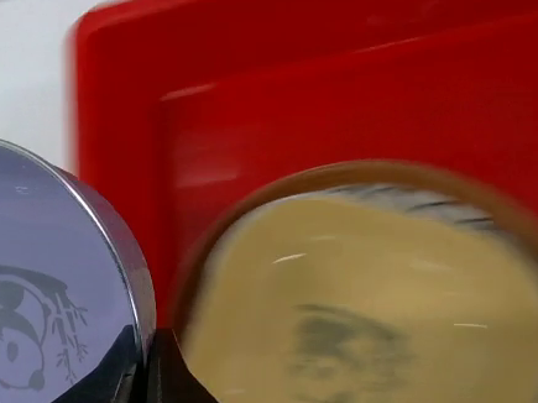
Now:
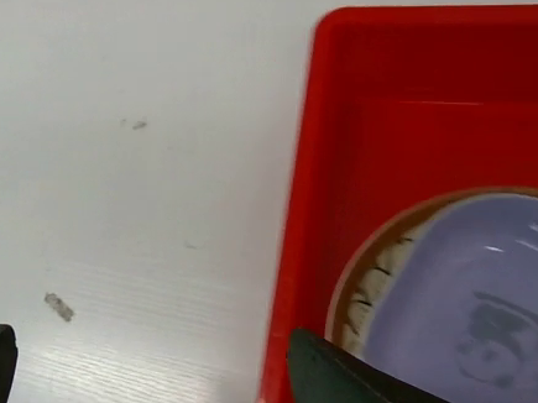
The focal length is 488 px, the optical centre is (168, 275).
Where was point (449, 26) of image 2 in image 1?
[208, 3]
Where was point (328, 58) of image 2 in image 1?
[88, 74]
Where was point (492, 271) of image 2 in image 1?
[309, 277]
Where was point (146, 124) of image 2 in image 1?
out of view
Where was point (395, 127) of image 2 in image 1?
[212, 116]
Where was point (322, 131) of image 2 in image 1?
[97, 161]
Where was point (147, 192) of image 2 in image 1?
out of view
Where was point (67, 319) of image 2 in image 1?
out of view
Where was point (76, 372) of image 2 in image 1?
out of view
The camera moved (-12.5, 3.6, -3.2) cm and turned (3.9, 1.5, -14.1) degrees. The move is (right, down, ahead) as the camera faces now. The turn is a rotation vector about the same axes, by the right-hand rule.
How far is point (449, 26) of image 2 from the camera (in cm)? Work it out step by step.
In image 1: (208, 3)
Lens distortion: small
With the camera's turn undone = (208, 3) rotated by (-3.9, -1.5, 14.1) degrees = (253, 61)
Disparity in x = 253 - 449 = -196 px
Pixels from centre = 253 - 168 = 85 px
Depth = (focal length * move right - pixels from centre * move ahead) / disparity = (488 * (-12.5) - 85 * (-3.2)) / (-196) = (-6100 - (-272)) / (-196) = -5828 / (-196) = 29.7 cm
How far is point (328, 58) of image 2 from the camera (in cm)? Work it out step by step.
In image 1: (88, 74)
Lens distortion: small
With the camera's turn undone = (88, 74) rotated by (-3.9, -1.5, 14.1) degrees = (124, 96)
Disparity in x = 124 - 328 = -204 px
Pixels from centre = 124 - 168 = -44 px
Depth = (focal length * move right - pixels from centre * move ahead) / disparity = (488 * (-12.5) - (-44) * (-3.2)) / (-204) = (-6100 - 140.8) / (-204) = -6240.8 / (-204) = 30.6 cm
